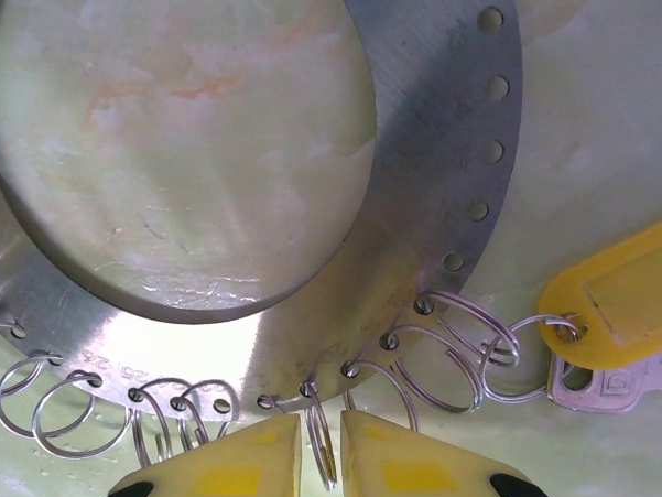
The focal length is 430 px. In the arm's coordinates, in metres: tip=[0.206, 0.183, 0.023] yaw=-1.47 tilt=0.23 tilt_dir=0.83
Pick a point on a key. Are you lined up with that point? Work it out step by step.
Key: at (621, 388)
Going straight down, the gripper lands at: (327, 401)
Offset right in the picture ≈ 0.067 m
Offset up in the picture ≈ 0.005 m
Picture right, in the arm's axes = (cos(yaw), sin(yaw)) = (cos(-1.47), sin(-1.47)) = (0.101, -0.995)
Picture up, in the arm's axes = (-sin(yaw), cos(yaw)) = (0.995, 0.101)
Move = offset right · picture right + offset up · picture up = 0.067 · (0.101, -0.995) + 0.005 · (0.995, 0.101) = (0.012, -0.066) m
New position = tip + move = (0.206, 0.183) + (0.012, -0.066) = (0.218, 0.117) m
Length of the move = √(0.012² + (-0.066)²) = 0.067 m
Lined up (within 0.02 m)? 0.067 ≥ 0.02, so no
